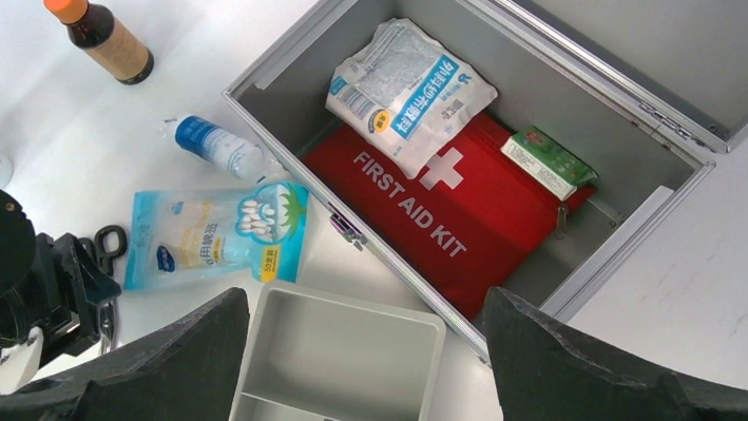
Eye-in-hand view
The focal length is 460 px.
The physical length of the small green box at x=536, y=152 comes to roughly 2 inches.
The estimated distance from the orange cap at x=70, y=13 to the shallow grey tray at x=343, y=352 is 14 inches.
